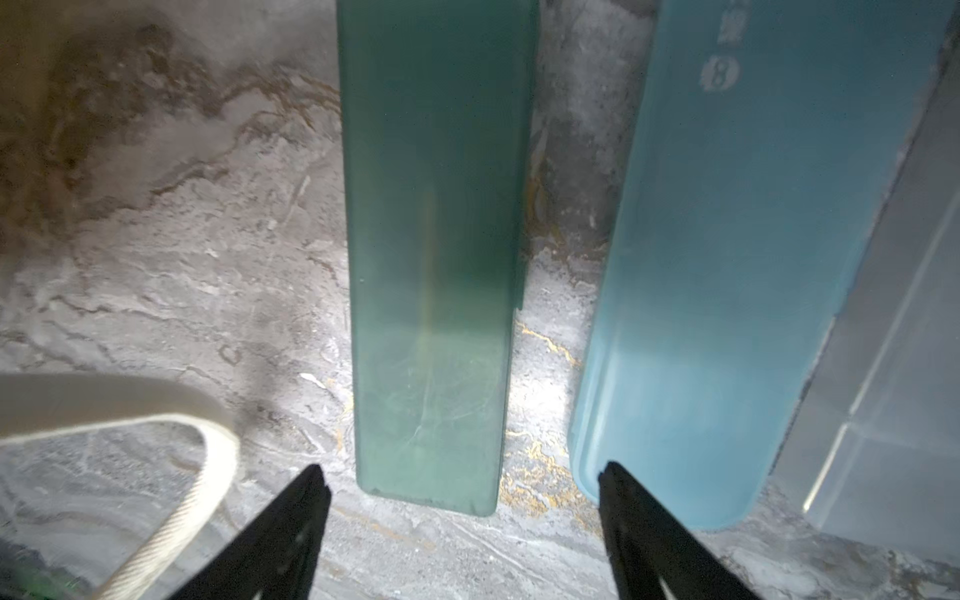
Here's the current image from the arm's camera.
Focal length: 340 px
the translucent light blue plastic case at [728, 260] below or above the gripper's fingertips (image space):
above
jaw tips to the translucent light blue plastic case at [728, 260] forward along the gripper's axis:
5.2 centimeters
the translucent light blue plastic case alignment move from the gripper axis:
right by 9.3 centimeters, up by 4.4 centimeters
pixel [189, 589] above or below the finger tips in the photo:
below
